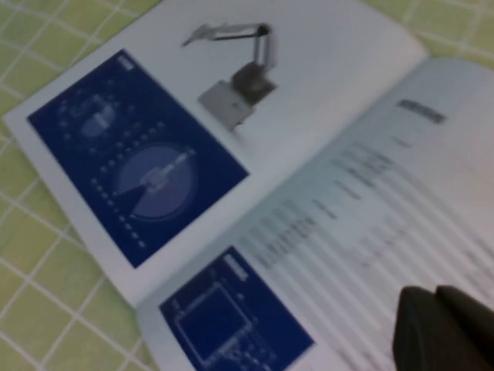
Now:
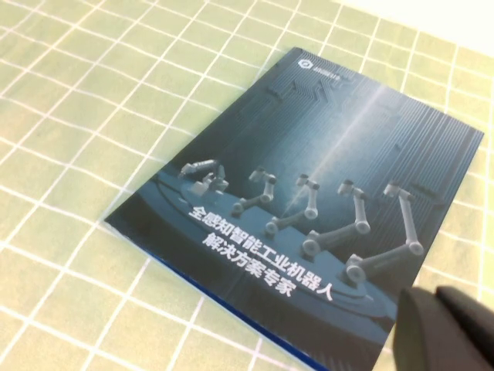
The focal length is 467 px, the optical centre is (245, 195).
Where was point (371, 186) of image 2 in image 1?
out of view
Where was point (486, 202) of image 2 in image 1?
out of view
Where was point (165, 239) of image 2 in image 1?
out of view
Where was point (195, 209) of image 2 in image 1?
out of view
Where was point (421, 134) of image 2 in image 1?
out of view
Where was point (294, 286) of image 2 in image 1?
out of view
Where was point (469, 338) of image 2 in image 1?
on the gripper
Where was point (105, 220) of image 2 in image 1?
out of view
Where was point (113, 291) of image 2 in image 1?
out of view
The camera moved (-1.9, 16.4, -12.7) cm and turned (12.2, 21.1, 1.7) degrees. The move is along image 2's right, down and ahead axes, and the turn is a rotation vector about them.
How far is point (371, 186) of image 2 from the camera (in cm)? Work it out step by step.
Match in image 1: out of view, so can't triangulate
Depth by eye ≈ 42.9 cm
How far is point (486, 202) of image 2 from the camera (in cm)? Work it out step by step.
Match in image 1: out of view, so can't triangulate
Depth by eye ≈ 44.3 cm
